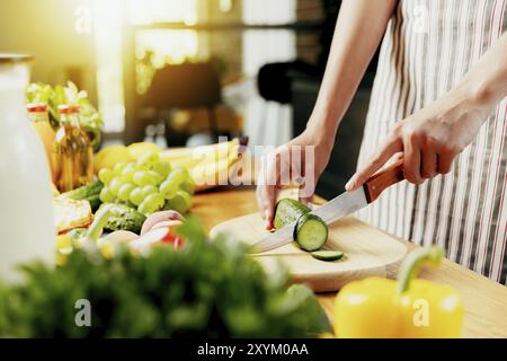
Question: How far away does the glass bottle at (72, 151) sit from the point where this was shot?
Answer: From the lens, the glass bottle at (72, 151) is about 161.7 cm away.

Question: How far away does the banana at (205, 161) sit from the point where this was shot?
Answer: From the lens, the banana at (205, 161) is about 179.3 cm away.

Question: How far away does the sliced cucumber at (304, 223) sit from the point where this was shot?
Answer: From the lens, the sliced cucumber at (304, 223) is about 126.6 cm away.

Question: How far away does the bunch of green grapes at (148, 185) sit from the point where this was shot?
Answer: From the lens, the bunch of green grapes at (148, 185) is about 153.7 cm away.

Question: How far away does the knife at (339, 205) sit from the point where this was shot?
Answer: From the lens, the knife at (339, 205) is about 132.9 cm away.

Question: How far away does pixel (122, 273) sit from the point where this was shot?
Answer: From the lens, pixel (122, 273) is about 86.3 cm away.

